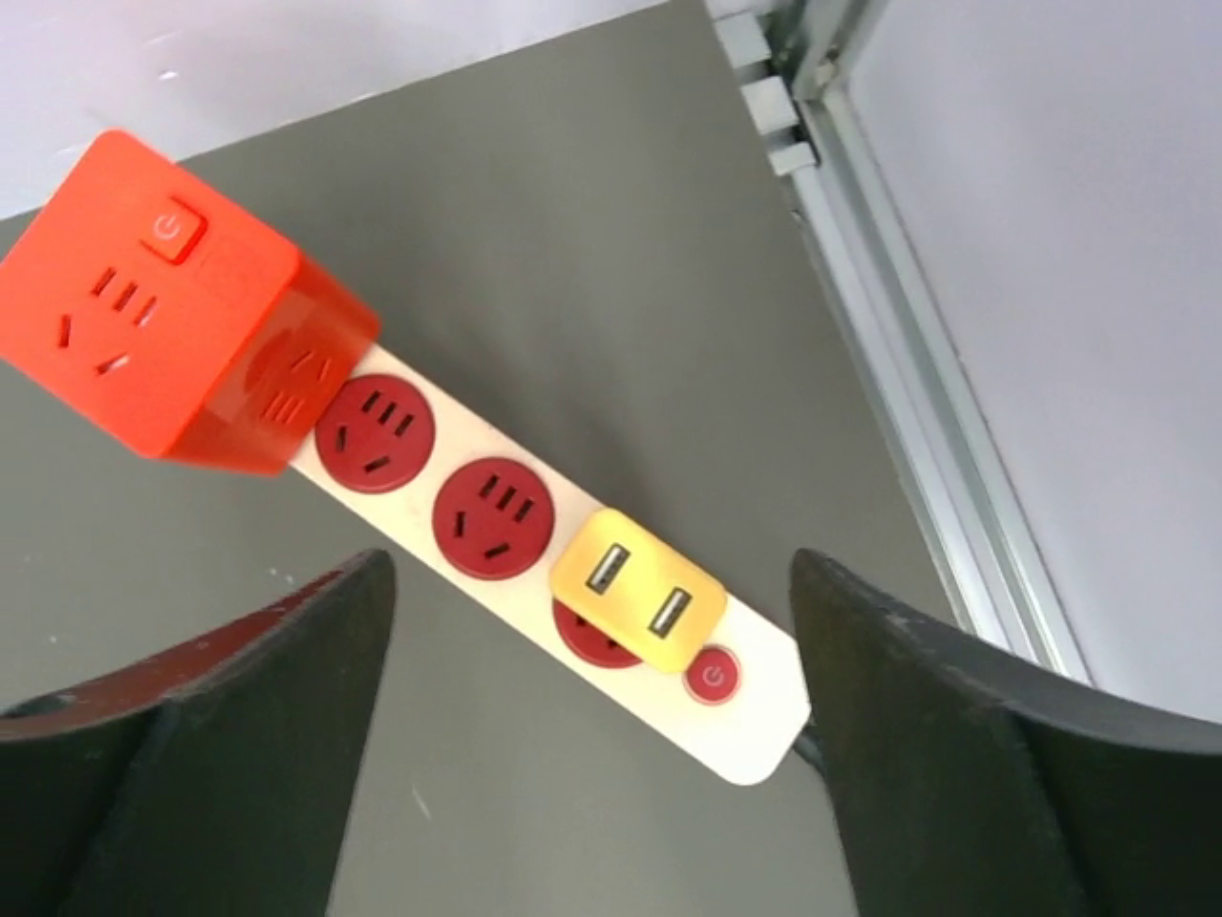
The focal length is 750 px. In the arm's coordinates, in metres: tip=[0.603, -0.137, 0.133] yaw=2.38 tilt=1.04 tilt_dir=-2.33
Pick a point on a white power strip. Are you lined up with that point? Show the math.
White power strip: at (739, 730)
Spot straight below the gripper: (593, 571)
Error right in the image ≈ 0.043 m
Error up in the image ≈ -0.045 m
Image right, in the arm's axes = (cos(yaw), sin(yaw)) = (cos(2.38), sin(2.38)) = (-0.724, 0.690)
Image up, in the arm's axes = (-sin(yaw), cos(yaw)) = (-0.690, -0.724)
Move = error right * image right + error up * image up = 0.043 * (-0.724, 0.690) + (-0.045) * (-0.690, -0.724) = (0.000, 0.062) m
Target = tip + move = (0.603, -0.137) + (0.000, 0.062) = (0.603, -0.075) m
Length of the move = sqrt(0.000^2 + 0.062^2) = 0.062 m
Lined up (within 0.02 m)? 0.062 >= 0.02, so no
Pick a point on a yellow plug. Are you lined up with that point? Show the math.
Yellow plug: at (625, 581)
Spot straight below the gripper: (593, 571)
Error right in the image ≈ 0.008 m
Error up in the image ≈ -0.002 m
Image right, in the arm's axes = (cos(yaw), sin(yaw)) = (cos(2.38), sin(2.38)) = (-0.724, 0.690)
Image up, in the arm's axes = (-sin(yaw), cos(yaw)) = (-0.690, -0.724)
Move = error right * image right + error up * image up = 0.008 * (-0.724, 0.690) + (-0.002) * (-0.690, -0.724) = (-0.004, 0.007) m
Target = tip + move = (0.603, -0.137) + (-0.004, 0.007) = (0.599, -0.130) m
Length of the move = sqrt((-0.004)^2 + 0.007^2) = 0.008 m
Lined up (within 0.02 m)? 0.008 < 0.02, so yes
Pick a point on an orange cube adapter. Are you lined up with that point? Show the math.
Orange cube adapter: at (159, 306)
Spot straight below the gripper: (593, 571)
Error right in the image ≈ -0.096 m
Error up in the image ≈ 0.057 m
Image right, in the arm's axes = (cos(yaw), sin(yaw)) = (cos(2.38), sin(2.38)) = (-0.724, 0.690)
Image up, in the arm's axes = (-sin(yaw), cos(yaw)) = (-0.690, -0.724)
Move = error right * image right + error up * image up = -0.096 * (-0.724, 0.690) + 0.057 * (-0.690, -0.724) = (0.030, -0.108) m
Target = tip + move = (0.603, -0.137) + (0.030, -0.108) = (0.633, -0.245) m
Length of the move = sqrt(0.030^2 + (-0.108)^2) = 0.112 m
Lined up (within 0.02 m)? 0.112 >= 0.02, so no
